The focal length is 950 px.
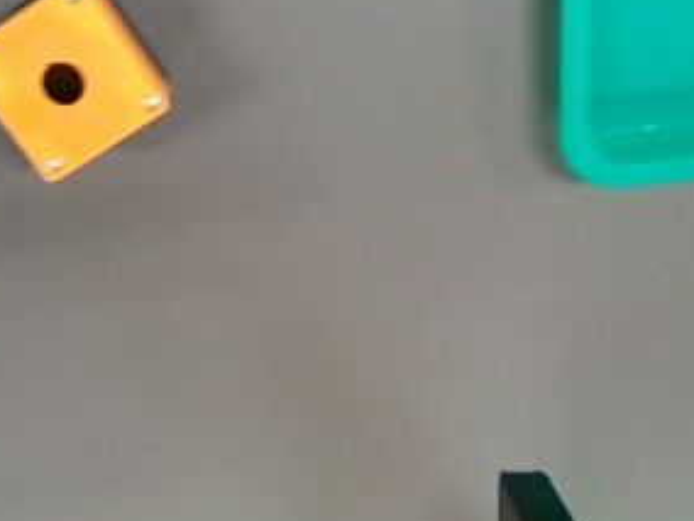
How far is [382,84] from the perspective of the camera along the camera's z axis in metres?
0.53

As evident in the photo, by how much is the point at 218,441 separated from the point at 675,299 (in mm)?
305

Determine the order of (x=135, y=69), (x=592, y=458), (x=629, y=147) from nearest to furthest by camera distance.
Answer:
(x=135, y=69) → (x=629, y=147) → (x=592, y=458)

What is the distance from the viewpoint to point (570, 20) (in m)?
0.51

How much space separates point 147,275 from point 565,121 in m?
0.26

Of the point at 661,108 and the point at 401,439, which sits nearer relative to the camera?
the point at 661,108

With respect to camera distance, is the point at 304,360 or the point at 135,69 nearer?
the point at 135,69

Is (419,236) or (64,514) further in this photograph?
(64,514)

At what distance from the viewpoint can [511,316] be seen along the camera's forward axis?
0.61m

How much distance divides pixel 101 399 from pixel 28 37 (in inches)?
9.84

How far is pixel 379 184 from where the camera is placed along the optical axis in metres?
0.56

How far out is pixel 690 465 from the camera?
2.235 feet

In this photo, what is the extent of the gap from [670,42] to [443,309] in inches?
8.17

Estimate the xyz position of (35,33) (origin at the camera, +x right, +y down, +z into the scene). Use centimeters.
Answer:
(-14.8, -10.8, 43.2)

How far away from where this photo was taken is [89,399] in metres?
0.59

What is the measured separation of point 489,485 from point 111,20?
0.41 metres

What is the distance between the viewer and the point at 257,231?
0.56 meters

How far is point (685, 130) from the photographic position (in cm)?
56.5

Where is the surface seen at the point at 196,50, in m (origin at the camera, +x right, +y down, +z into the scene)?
(-0.083, -0.116, 0.508)

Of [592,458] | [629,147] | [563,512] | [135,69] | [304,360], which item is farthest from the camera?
[592,458]

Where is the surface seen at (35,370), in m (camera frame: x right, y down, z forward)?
(-0.191, 0.067, 0.578)

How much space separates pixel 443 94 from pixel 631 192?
0.14 meters

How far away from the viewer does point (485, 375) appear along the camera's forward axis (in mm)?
626
